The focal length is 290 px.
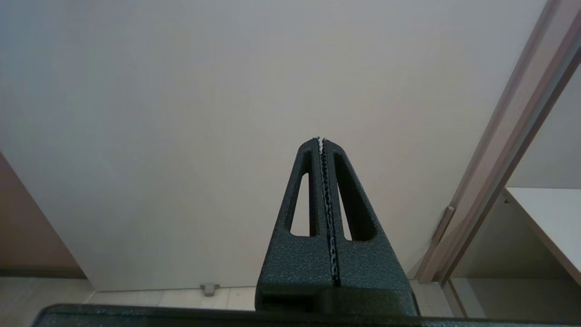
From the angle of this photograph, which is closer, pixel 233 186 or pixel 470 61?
pixel 470 61

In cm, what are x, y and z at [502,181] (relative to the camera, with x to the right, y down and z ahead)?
(44.6, 3.3, 60.6)

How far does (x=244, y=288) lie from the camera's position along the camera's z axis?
0.851 meters

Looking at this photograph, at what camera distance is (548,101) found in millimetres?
504

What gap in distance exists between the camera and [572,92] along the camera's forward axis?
0.485 metres

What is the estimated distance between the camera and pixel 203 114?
52.0cm

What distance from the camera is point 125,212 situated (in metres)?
0.663

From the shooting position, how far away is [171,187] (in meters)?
0.621

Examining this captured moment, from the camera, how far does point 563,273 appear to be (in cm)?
78.4

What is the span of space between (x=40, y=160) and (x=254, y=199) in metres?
0.430

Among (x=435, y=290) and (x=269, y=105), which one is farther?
(x=435, y=290)

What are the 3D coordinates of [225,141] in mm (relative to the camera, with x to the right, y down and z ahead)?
(-125, -45, 556)

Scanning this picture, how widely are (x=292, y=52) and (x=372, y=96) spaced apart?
0.519ft

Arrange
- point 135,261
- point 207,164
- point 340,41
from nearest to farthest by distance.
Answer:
point 340,41 < point 207,164 < point 135,261

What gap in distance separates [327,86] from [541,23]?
33.7 cm

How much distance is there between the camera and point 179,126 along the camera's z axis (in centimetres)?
53.4

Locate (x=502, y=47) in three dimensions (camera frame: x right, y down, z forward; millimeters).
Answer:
(338, -190, 459)

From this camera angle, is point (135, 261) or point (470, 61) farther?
point (135, 261)

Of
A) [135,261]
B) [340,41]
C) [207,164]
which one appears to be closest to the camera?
[340,41]

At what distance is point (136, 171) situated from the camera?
594 mm

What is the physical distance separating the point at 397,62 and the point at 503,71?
0.605 ft

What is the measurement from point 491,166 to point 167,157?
0.659 meters

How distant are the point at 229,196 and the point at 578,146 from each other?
704mm
